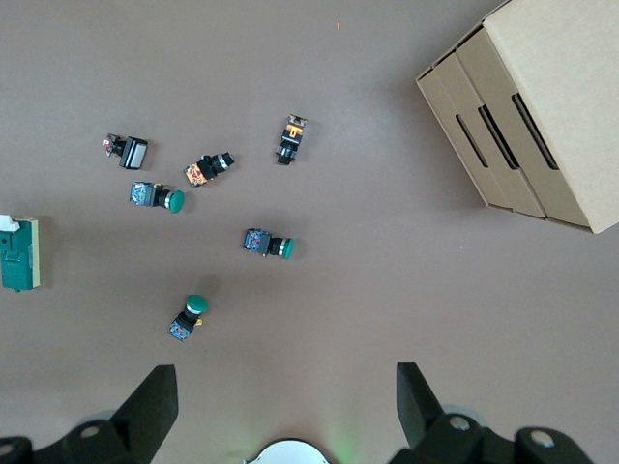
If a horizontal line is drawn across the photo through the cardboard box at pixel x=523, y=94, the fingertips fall below it.
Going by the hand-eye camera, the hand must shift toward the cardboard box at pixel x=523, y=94 up.
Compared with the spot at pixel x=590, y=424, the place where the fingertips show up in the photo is higher.
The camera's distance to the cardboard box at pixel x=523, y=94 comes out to 35.7cm.
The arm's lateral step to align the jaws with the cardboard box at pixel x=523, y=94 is 21.7cm right.
